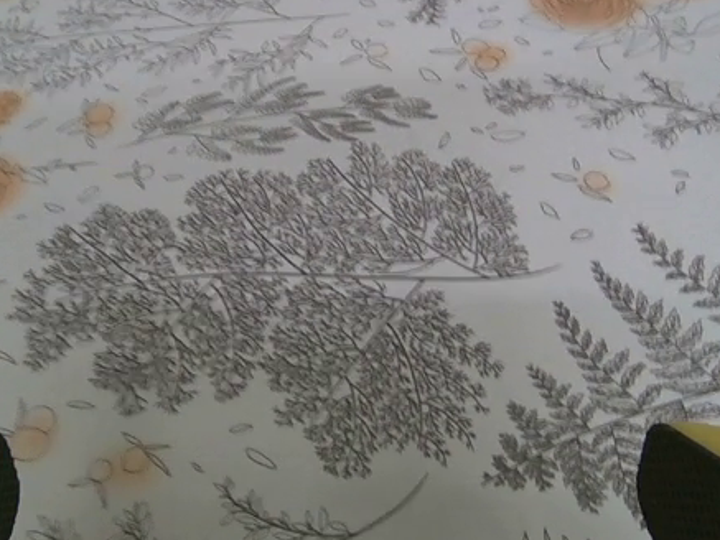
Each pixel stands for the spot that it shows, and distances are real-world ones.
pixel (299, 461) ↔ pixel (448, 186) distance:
3.8 in
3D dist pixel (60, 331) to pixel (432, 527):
4.7 in
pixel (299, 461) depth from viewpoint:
6.5 in
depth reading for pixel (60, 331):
7.4 in
